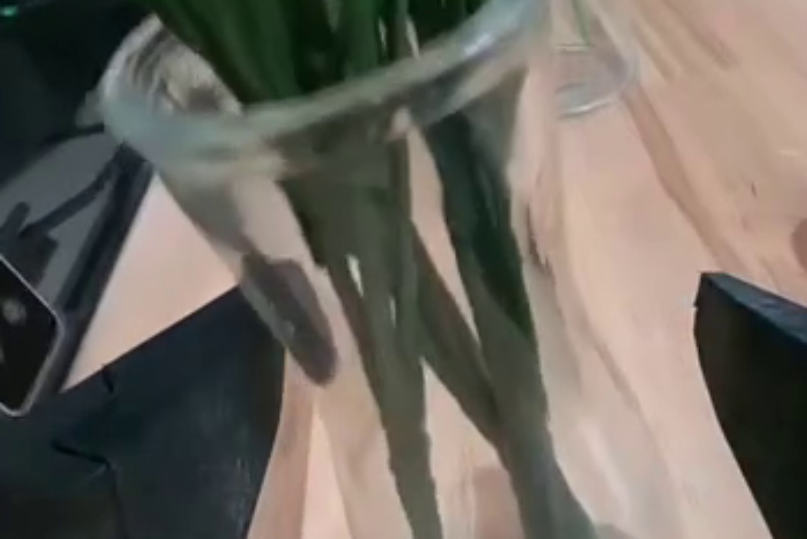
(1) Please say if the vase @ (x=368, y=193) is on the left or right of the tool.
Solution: left
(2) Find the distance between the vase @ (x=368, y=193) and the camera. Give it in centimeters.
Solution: about 7.2cm
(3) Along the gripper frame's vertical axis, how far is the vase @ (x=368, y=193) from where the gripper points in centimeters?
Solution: up: 2.8cm
